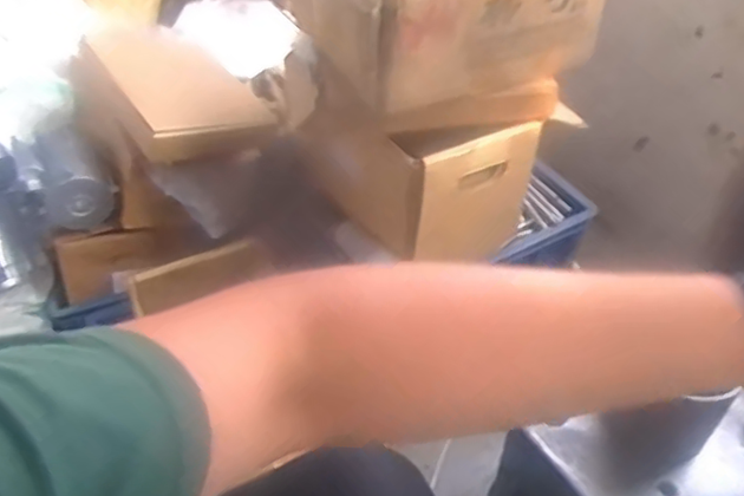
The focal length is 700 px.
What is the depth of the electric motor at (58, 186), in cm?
100.8
